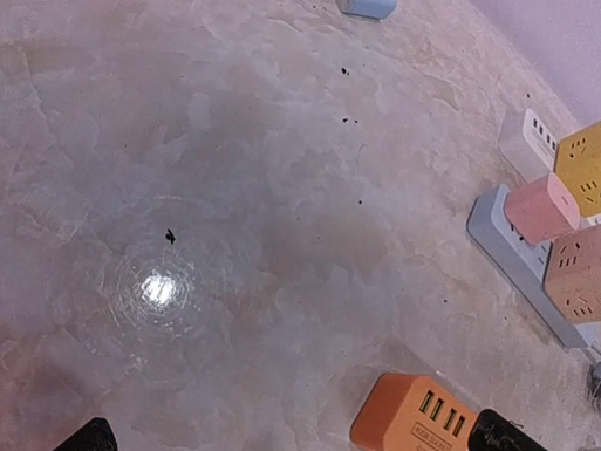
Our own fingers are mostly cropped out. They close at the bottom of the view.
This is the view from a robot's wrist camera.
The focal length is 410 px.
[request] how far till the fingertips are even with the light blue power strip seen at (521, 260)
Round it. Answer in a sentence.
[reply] The gripper's remaining advance to be level with the light blue power strip seen at (521, 260) is 17 cm.
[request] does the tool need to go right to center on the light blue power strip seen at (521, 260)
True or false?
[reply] True.
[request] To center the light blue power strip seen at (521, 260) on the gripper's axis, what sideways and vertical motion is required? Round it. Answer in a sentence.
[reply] The sideways and vertical offset from the gripper's axis to the light blue power strip seen at (521, 260) is 17 cm right and 5 cm down.
